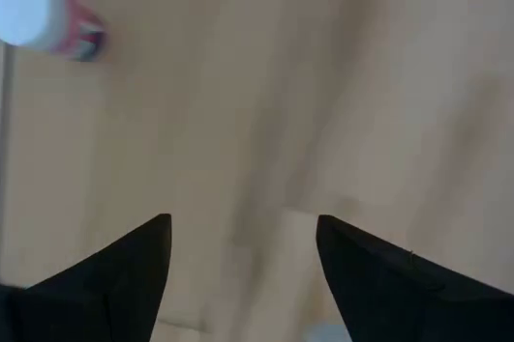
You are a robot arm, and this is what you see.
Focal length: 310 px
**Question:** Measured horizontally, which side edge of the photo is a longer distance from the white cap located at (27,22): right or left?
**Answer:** right

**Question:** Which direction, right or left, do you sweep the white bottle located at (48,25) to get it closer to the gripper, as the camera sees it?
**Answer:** right

